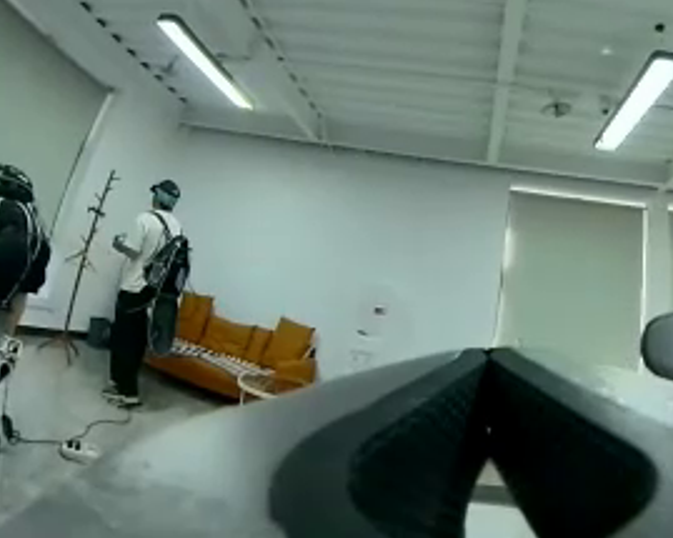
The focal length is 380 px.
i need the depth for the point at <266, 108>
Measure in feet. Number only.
12.7

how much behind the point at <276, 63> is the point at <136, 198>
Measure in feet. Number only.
4.9

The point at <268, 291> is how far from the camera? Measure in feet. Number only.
12.8

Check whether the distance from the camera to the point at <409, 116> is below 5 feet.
no

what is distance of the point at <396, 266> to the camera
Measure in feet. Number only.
11.7

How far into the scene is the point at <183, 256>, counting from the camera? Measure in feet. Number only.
9.6

